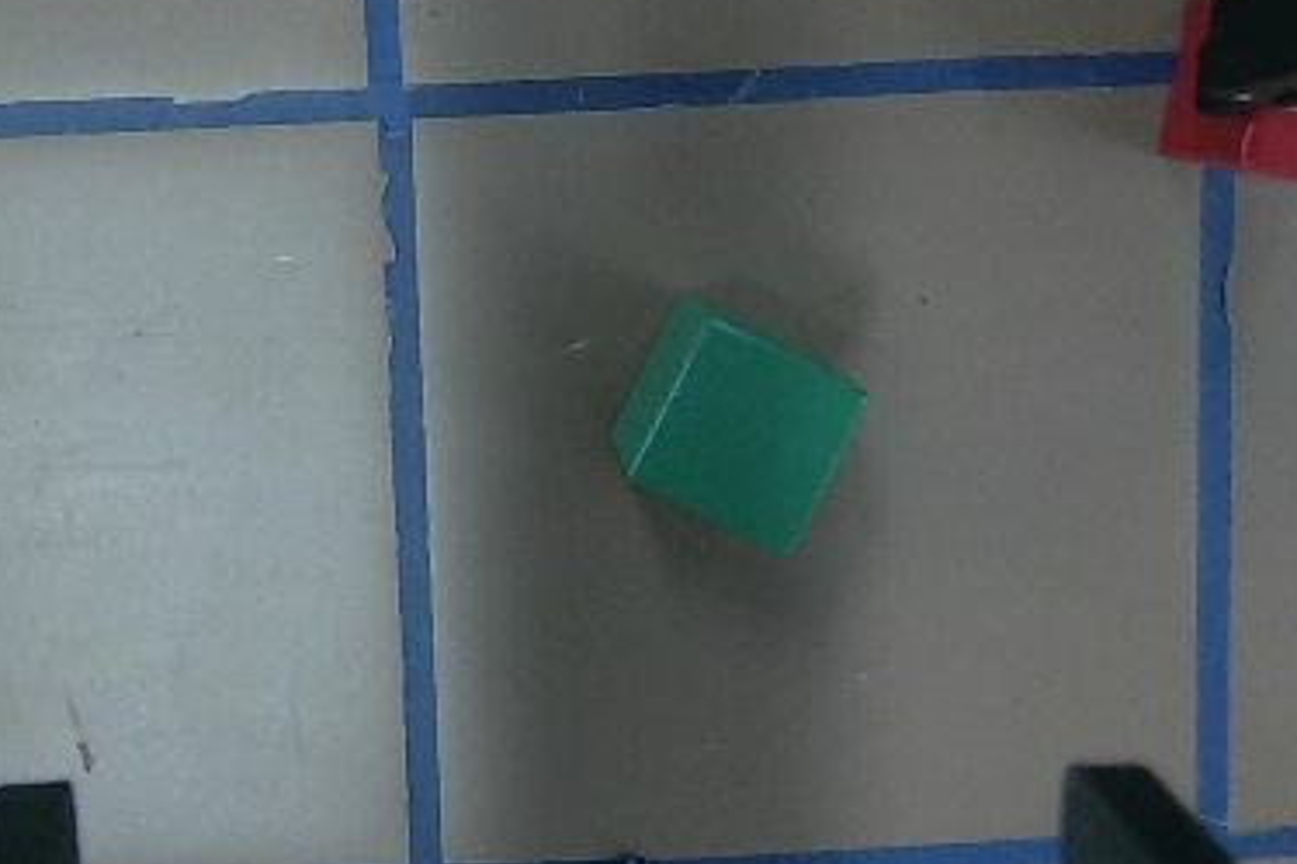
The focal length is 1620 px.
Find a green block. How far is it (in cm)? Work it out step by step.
Position in the image: (736, 432)
Edge pixels: (694, 511), (780, 340)
Apparent span = sqrt((780 - 694)^2 + (511 - 340)^2) = 191 px
Actual span: about 5.4 cm
Distance from the camera = focal length * actual span / apparent span = 1620 * 5.4 / 191 = 45.8 cm
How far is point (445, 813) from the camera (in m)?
0.52
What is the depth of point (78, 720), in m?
0.51
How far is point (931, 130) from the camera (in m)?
0.47
